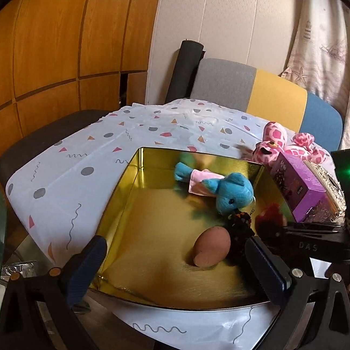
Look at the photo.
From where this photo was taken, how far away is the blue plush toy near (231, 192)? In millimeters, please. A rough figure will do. Around 248 millimeters.
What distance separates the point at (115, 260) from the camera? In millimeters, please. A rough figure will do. About 189 millimeters from the camera.
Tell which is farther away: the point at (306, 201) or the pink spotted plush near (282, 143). the pink spotted plush near (282, 143)
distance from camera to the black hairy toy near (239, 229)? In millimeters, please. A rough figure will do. It's roughly 216 millimeters from the lens.
